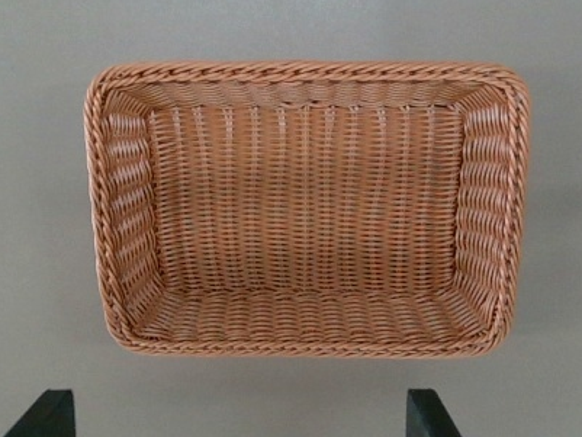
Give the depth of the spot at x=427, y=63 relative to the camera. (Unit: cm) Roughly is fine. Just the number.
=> 42
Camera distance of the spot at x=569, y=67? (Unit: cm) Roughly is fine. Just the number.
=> 47
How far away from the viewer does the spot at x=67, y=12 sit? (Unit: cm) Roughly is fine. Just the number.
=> 46
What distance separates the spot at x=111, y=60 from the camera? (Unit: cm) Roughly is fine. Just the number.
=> 47
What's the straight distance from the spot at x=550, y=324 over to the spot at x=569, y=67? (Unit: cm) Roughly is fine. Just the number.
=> 24
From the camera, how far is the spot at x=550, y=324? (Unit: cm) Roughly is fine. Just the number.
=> 54
